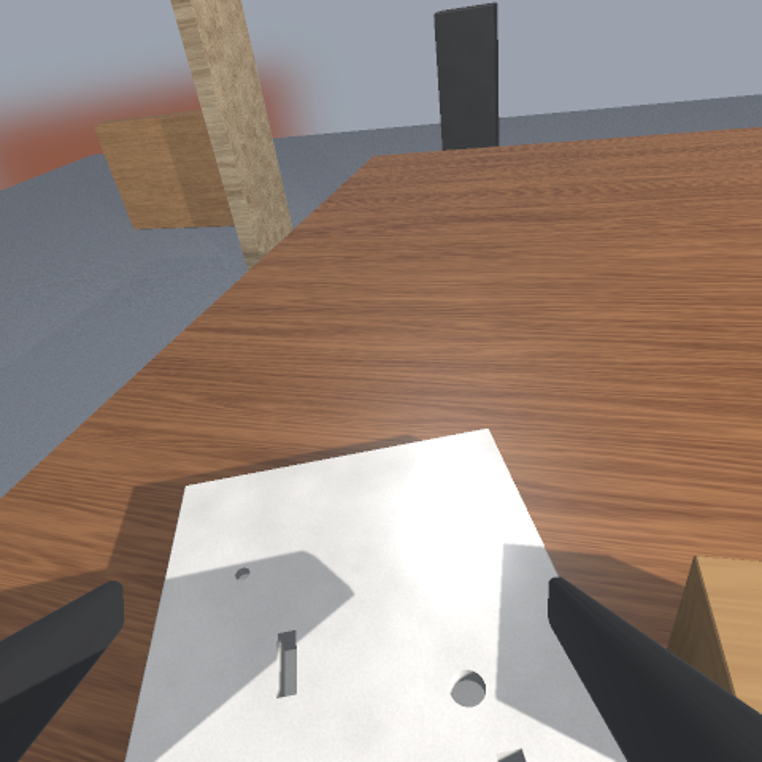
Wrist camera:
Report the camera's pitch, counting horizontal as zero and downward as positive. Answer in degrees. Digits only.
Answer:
34
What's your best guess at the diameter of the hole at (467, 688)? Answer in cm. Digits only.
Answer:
1
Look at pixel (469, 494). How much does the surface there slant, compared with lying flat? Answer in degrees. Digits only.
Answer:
0
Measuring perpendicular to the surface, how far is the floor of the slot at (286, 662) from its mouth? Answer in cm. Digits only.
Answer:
1
